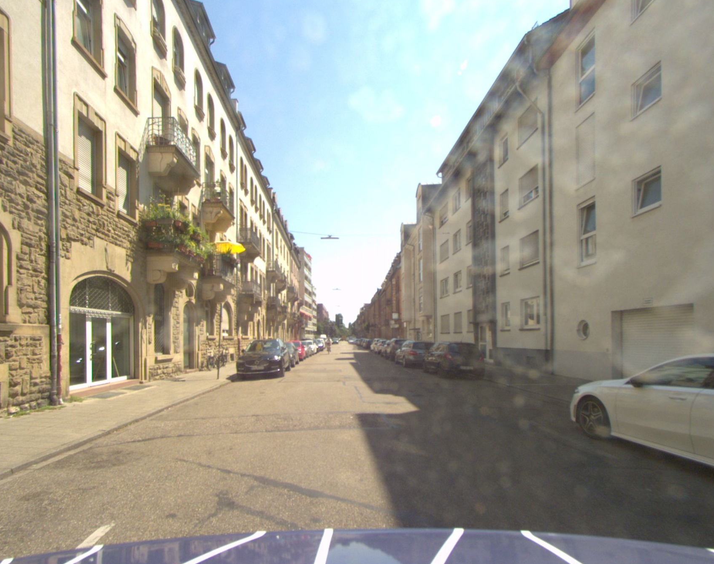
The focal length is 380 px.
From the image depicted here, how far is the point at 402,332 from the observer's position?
184 feet

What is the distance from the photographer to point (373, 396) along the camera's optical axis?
10442 millimetres

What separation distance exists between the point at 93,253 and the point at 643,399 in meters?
12.0

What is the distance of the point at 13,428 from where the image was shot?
21.1 ft

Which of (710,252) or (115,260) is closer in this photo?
(710,252)

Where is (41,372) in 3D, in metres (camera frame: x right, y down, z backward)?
(-6.84, 1.93, -7.61)

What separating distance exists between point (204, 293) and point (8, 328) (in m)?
11.3

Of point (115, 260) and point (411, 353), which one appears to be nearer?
point (115, 260)

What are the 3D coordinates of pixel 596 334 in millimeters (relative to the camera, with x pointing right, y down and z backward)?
(7799, 1792, -13119)

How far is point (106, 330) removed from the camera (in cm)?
1229

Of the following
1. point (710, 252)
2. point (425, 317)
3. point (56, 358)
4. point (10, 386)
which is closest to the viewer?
point (10, 386)

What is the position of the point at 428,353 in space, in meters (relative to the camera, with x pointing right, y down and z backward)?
(3.03, 3.16, -16.81)

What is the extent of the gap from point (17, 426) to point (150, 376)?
19.3 ft

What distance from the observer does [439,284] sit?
105 feet

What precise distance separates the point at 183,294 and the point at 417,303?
29.8 m

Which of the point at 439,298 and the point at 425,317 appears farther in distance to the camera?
the point at 425,317

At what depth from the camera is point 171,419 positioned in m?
7.89

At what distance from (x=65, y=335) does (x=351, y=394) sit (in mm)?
7484

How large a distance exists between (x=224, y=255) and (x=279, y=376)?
7071 millimetres

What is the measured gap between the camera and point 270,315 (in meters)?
36.4

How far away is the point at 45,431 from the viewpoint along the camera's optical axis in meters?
6.28

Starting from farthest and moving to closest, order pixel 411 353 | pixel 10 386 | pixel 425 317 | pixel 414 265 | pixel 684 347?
pixel 414 265
pixel 425 317
pixel 411 353
pixel 684 347
pixel 10 386

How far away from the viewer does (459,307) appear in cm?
2700
